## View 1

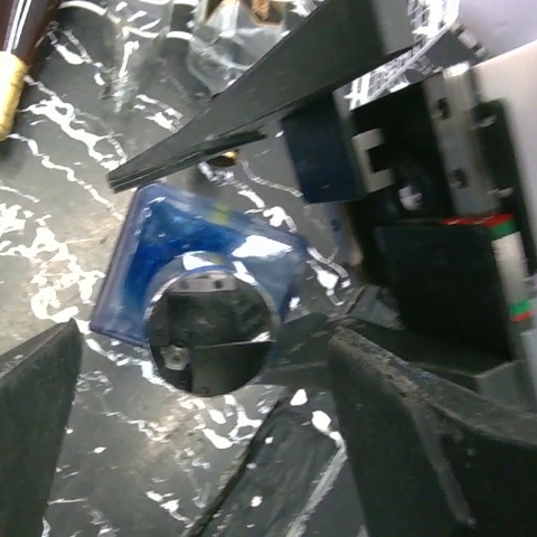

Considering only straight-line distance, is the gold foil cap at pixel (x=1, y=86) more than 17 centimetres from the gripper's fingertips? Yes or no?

Yes

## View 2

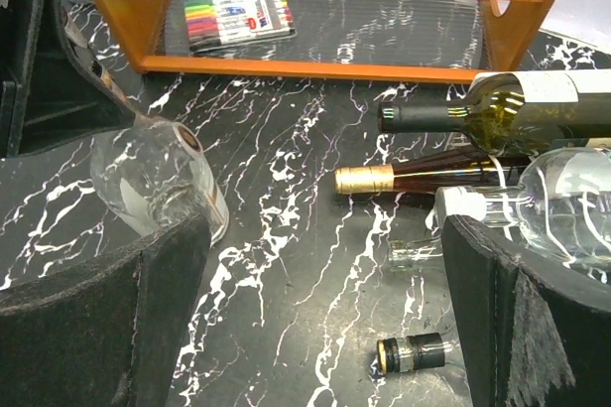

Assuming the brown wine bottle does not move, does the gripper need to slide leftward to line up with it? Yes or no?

No

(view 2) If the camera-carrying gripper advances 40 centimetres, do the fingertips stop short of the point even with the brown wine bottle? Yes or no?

No

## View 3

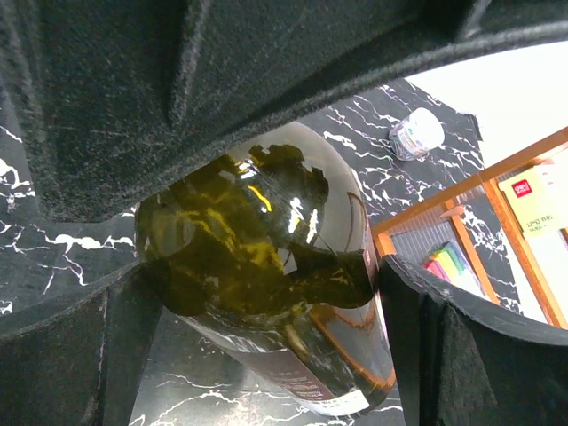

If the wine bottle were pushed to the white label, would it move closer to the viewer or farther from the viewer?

Farther

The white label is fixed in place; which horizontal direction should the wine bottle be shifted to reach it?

Right

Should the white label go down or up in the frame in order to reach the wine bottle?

Up

